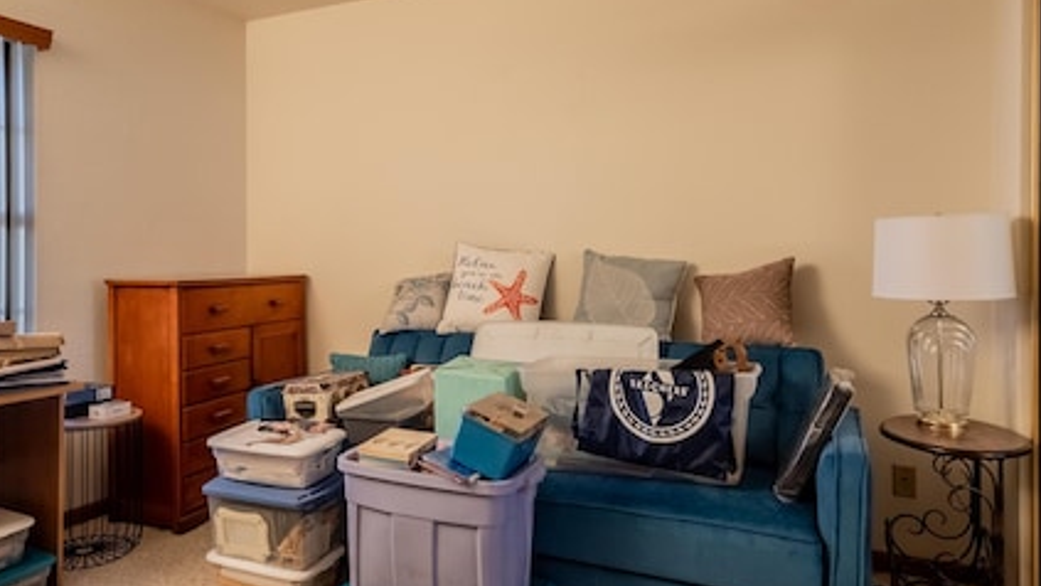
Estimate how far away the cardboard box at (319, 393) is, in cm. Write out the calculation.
Edges: (282, 399), (367, 385)
Physical span ≈ 32.6 cm
Span in pixels = √((367 − 282)² + (399 − 385)²) = 86 px
Focal length ≈ 720 px
Distance from the camera = focal length × physical span ÷ span in pixels = 720 × 32.6 ÷ 86 = 272.9 cm
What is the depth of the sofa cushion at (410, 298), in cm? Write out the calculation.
Edges: (379, 328), (448, 274)
Physical span ≈ 41.5 cm
Span in pixels = √((448 − 379)² + (328 − 274)²) = 88 px
Distance from the camera = focal length × physical span ÷ span in pixels = 720 × 41.5 ÷ 88 = 339.5 cm
